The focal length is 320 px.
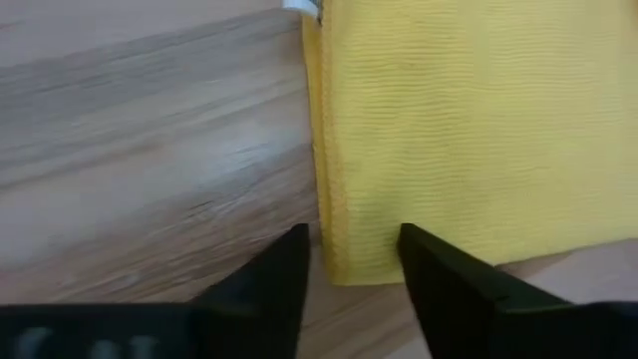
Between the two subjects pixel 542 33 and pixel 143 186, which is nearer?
pixel 143 186

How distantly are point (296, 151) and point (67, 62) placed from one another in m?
0.07

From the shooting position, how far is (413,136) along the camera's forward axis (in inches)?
4.20

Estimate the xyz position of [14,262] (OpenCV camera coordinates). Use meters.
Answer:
(-0.082, 0.021, 0.085)

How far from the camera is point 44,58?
93 millimetres

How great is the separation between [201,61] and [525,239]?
0.12 meters

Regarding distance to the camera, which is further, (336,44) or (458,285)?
(336,44)

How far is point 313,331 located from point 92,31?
11.2 centimetres

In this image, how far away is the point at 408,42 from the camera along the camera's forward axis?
0.11m

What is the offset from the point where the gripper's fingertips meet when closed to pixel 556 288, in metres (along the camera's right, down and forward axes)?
(0.073, 0.018, 0.003)

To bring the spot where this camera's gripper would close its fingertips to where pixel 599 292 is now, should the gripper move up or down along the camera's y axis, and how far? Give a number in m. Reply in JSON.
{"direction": "down", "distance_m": 0.021}

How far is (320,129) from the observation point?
4.02 inches

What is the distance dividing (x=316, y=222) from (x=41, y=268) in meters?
0.08

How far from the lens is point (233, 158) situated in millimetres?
99

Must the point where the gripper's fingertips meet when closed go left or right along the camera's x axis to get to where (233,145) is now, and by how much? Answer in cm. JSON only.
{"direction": "left", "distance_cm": 3.7}

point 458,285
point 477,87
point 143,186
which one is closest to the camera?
point 458,285

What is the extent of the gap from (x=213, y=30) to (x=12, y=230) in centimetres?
8.1

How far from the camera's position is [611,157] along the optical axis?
120 millimetres

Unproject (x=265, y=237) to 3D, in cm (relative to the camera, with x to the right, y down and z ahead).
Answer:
(-1.7, 1.7, 9.8)

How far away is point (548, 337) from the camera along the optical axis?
44 mm

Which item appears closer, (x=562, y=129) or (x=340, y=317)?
(x=340, y=317)

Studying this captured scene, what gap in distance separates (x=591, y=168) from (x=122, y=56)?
0.543 feet

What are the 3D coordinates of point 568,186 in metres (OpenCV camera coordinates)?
(0.090, 0.002, 0.116)

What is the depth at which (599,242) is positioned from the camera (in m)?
0.12

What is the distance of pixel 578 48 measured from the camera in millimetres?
125

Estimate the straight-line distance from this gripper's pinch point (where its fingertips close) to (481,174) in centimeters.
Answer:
5.0

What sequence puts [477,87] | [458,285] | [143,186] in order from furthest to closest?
[477,87] > [143,186] > [458,285]
